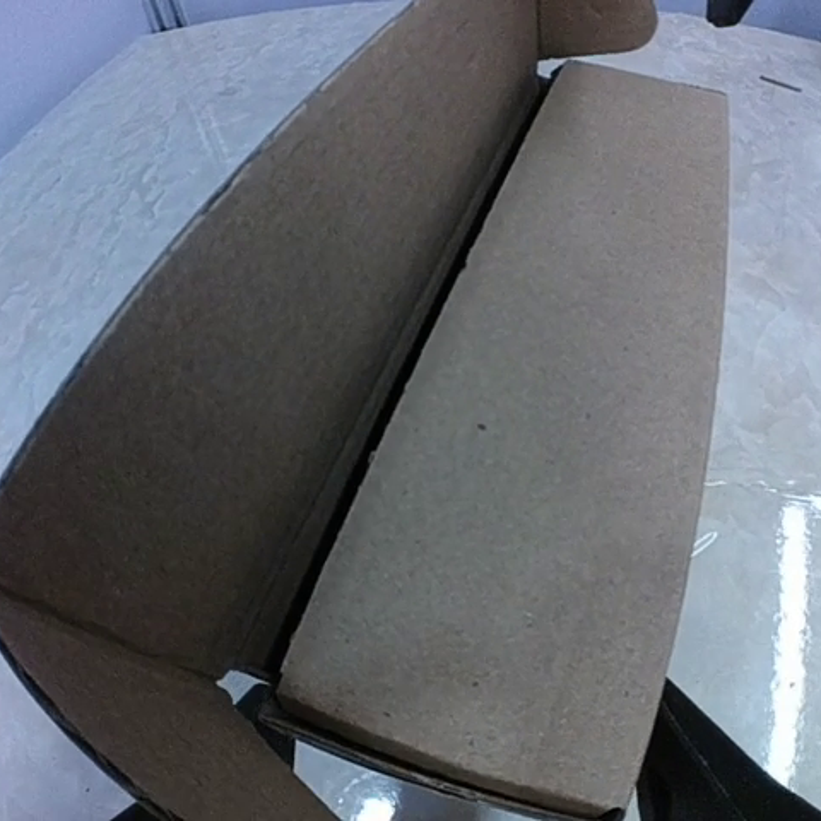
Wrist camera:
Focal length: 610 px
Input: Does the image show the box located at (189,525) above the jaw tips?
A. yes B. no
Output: A.
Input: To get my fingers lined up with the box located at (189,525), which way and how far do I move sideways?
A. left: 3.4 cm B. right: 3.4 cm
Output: A.
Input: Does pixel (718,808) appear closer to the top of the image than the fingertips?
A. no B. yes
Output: A.
